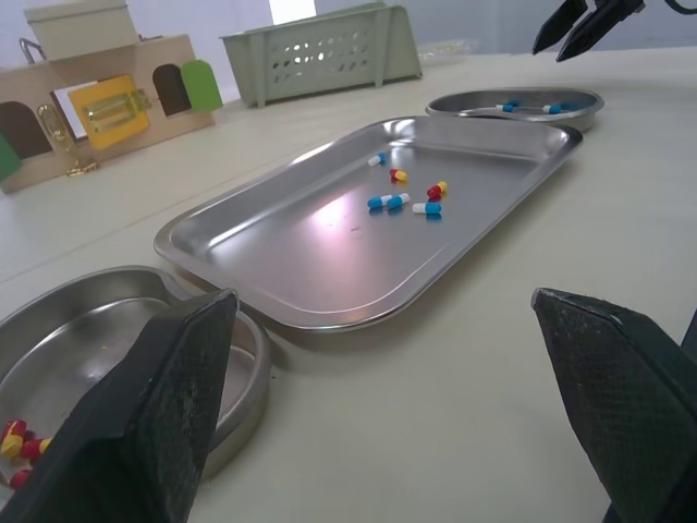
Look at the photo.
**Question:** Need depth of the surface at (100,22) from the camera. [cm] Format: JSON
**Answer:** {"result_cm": 51.6}

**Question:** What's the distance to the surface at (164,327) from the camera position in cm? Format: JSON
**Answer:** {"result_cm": 7.3}

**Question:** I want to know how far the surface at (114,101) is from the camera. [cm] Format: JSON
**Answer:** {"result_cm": 55.7}

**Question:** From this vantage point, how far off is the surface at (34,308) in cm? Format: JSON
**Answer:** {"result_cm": 23.4}

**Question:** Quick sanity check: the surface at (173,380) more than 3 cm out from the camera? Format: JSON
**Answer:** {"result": true}

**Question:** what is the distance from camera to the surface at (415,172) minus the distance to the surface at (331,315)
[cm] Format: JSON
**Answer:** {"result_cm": 19.3}

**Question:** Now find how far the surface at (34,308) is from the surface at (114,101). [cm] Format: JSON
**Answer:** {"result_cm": 42.2}

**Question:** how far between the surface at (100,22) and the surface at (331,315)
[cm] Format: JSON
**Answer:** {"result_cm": 54.8}

